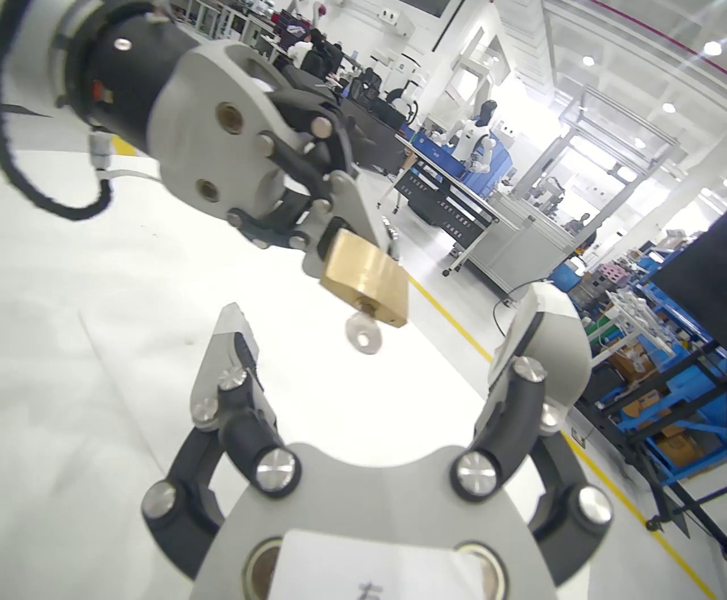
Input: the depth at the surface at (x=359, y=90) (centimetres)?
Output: Its depth is about 403.2 cm.
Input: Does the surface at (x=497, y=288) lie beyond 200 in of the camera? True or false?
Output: false
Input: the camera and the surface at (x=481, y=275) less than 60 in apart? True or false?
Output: false
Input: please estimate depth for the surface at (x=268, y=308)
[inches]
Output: The surface at (x=268, y=308) sits about 15.7 in away.
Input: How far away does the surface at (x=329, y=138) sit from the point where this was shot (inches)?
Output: Estimated at 4.6 in.
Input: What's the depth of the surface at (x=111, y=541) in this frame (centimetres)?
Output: Depth: 16.7 cm.
